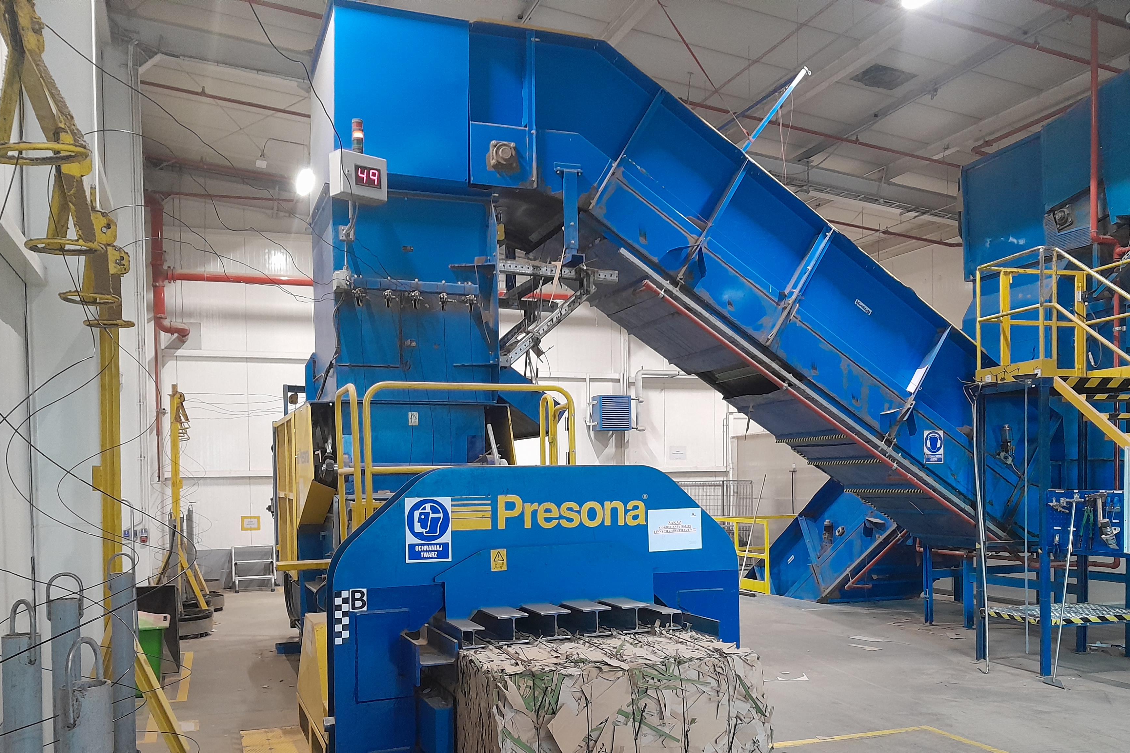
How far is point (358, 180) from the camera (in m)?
7.079
